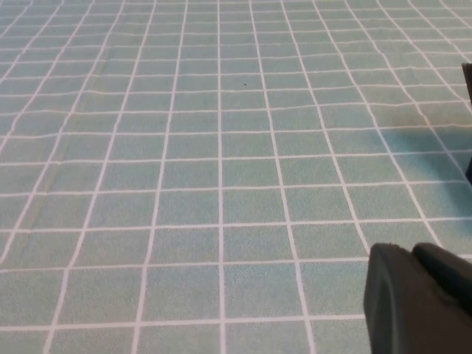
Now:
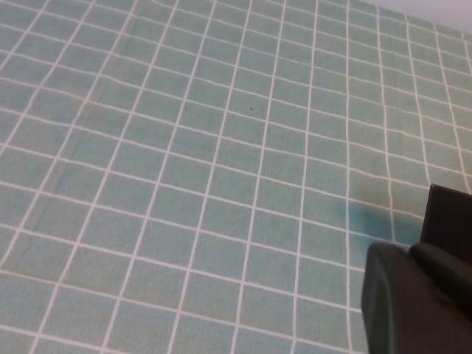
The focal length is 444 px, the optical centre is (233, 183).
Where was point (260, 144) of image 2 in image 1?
[264, 107]
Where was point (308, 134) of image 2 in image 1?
[312, 90]
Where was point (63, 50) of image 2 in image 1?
[41, 83]
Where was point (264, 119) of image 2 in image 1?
[261, 88]
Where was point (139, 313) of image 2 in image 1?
[173, 277]
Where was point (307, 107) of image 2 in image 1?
[302, 71]
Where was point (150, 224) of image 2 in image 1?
[165, 195]
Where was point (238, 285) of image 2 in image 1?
[284, 226]
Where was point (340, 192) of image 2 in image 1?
[367, 125]
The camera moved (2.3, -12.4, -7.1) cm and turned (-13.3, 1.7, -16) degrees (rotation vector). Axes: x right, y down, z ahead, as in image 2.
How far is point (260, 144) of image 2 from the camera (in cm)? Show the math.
Same point in image 1: (264, 107)
Lens distortion: small
With the camera's turn undone = (264, 107) rotated by (13.3, -1.7, 16) degrees = (289, 7)
Parallax in y = 7 - 144 = -137 px
Pixels from centre = 7 - 183 = -176 px
Depth = (focal length * move down - pixels from centre * move ahead) / parallax = (444 * (-12.4) - (-176) * (-7.1)) / (-137) = (-5505.6 - 1249.6) / (-137) = -6755.2 / (-137) = 49.3 cm
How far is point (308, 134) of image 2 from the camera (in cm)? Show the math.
Same point in image 1: (312, 90)
Lens distortion: small
With the camera's turn undone = (312, 90) rotated by (13.3, -1.7, 16) degrees = (343, 3)
Parallax in y = 3 - 134 = -131 px
Pixels from centre = 3 - 183 = -180 px
Depth = (focal length * move down - pixels from centre * move ahead) / parallax = (444 * (-12.4) - (-180) * (-7.1)) / (-131) = (-5505.6 - 1278) / (-131) = -6783.6 / (-131) = 51.8 cm
